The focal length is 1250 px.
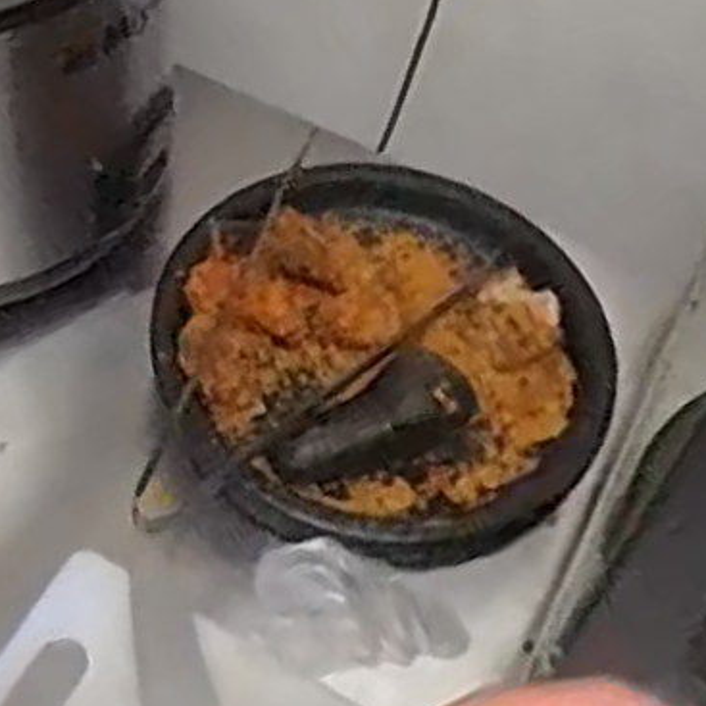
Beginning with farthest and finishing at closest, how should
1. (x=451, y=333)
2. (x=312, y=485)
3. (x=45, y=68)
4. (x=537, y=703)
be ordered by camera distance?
(x=451, y=333)
(x=312, y=485)
(x=45, y=68)
(x=537, y=703)

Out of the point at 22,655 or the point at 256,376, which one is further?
the point at 256,376

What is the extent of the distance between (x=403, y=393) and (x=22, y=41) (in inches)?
13.83

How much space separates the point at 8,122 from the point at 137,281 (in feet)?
0.80

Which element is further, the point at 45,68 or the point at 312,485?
the point at 312,485

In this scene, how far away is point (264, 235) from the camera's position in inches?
37.68

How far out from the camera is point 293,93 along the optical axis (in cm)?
125.6

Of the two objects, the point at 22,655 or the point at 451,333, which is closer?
the point at 22,655

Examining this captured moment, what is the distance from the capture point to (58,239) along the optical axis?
36.22 inches

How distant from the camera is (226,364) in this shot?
897 mm

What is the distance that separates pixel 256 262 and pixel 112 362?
0.19 meters

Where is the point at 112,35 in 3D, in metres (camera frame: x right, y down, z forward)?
(-0.157, -0.208, 0.795)

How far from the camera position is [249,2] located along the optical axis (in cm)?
122.1

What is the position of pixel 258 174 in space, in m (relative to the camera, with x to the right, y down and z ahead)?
(-0.075, -0.144, 1.001)

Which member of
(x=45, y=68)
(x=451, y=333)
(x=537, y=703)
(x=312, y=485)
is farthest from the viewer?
(x=451, y=333)

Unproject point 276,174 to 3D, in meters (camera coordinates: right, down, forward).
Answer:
(-0.061, -0.145, 1.006)

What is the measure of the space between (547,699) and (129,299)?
65.6 cm

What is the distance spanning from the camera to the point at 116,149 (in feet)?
2.88

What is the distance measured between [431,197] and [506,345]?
15.1 centimetres

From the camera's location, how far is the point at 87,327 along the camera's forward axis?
3.396 feet

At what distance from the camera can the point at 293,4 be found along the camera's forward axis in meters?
1.22

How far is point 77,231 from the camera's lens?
3.029ft

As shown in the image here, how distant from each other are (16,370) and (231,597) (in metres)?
0.27
